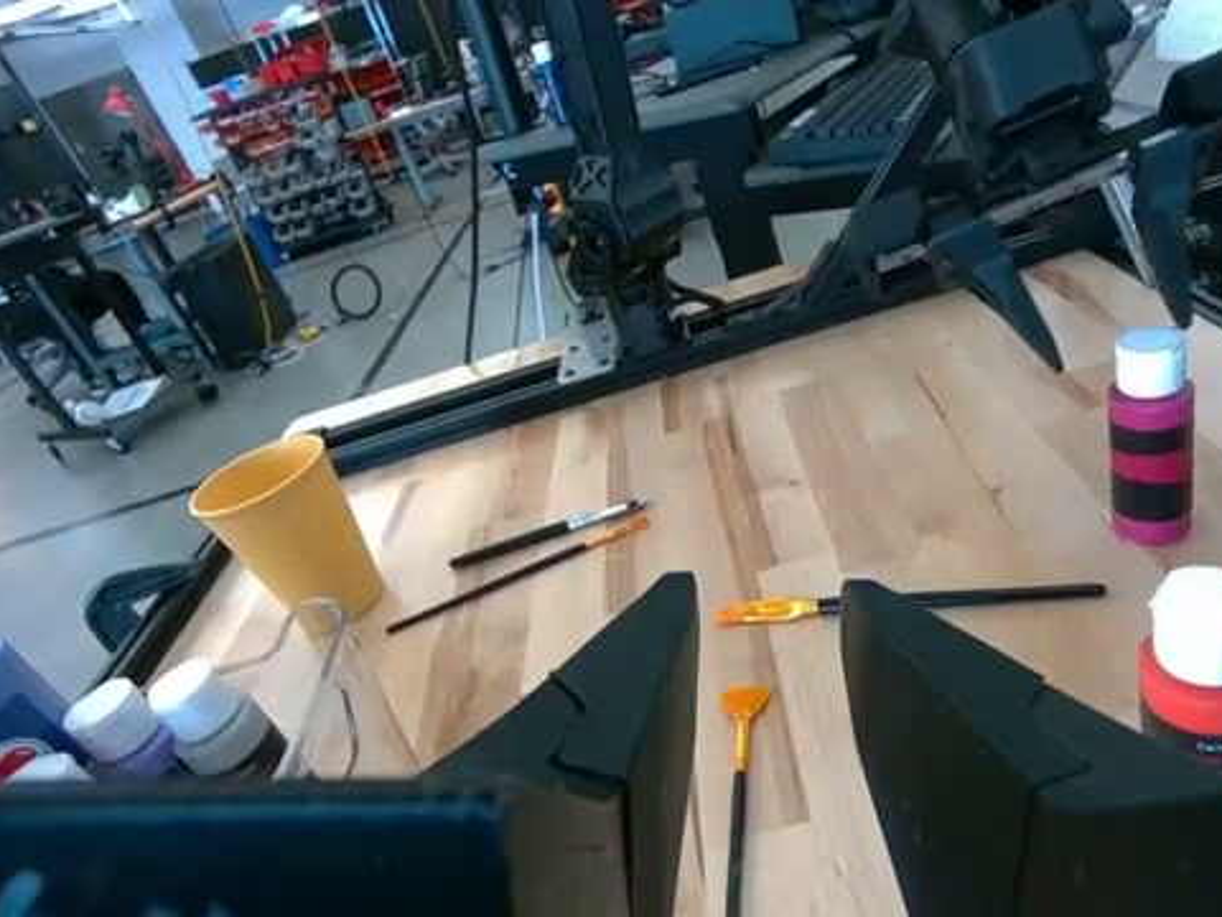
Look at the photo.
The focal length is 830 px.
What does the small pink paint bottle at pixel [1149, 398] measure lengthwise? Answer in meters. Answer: 0.106 m end to end.
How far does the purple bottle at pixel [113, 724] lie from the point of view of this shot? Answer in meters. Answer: The camera is 0.333 m from the purple bottle at pixel [113, 724].
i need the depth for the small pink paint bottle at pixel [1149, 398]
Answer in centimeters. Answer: 37.9 cm from the camera.
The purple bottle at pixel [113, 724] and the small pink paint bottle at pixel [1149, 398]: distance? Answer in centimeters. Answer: Looks like 47.0 cm.
